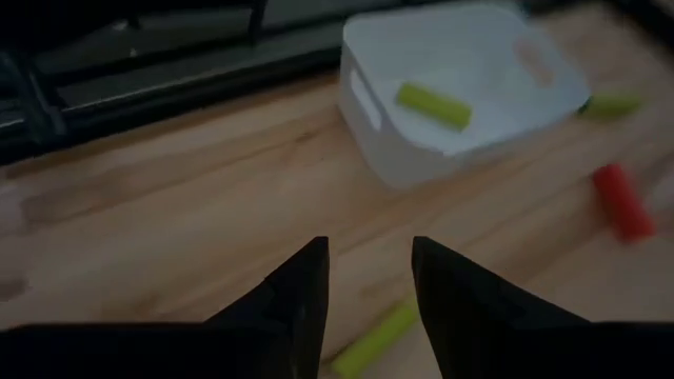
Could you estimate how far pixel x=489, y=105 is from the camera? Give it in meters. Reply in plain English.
The distance from the camera to pixel x=489, y=105 is 0.377 m.
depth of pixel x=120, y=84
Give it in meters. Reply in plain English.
The picture puts pixel x=120, y=84 at a depth of 0.309 m.
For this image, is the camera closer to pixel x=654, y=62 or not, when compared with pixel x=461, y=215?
no
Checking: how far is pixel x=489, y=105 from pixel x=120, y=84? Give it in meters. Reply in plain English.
From pixel x=489, y=105 to pixel x=120, y=84 it is 0.373 m.
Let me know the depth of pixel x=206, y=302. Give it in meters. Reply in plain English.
In this image, the depth of pixel x=206, y=302 is roughly 0.247 m.
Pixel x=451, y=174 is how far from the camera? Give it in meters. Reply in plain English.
The range from the camera to pixel x=451, y=174 is 0.328 m.
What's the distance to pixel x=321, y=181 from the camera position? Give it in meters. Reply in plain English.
Pixel x=321, y=181 sits 0.309 m from the camera.
